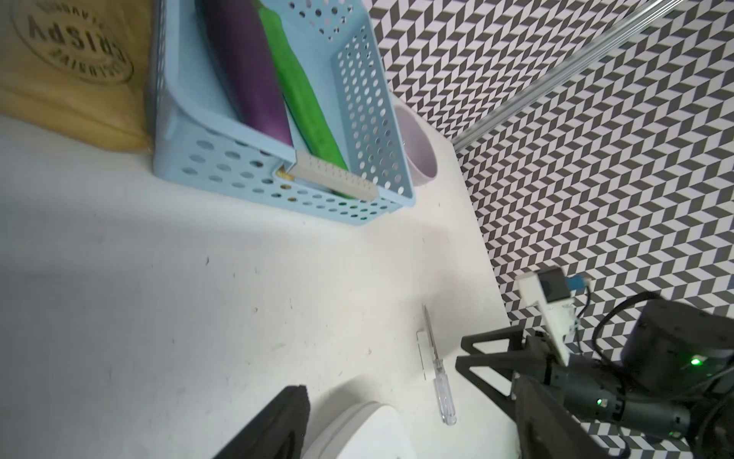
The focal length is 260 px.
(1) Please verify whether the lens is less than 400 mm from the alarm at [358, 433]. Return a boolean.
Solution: true
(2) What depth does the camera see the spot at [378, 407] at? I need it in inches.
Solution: 8.5 in
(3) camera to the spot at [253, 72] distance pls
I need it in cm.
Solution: 22.3 cm
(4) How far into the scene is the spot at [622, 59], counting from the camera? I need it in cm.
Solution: 57.9 cm
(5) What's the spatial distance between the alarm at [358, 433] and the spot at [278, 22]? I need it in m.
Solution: 0.386 m
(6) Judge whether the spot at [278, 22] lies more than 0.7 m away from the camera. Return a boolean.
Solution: false
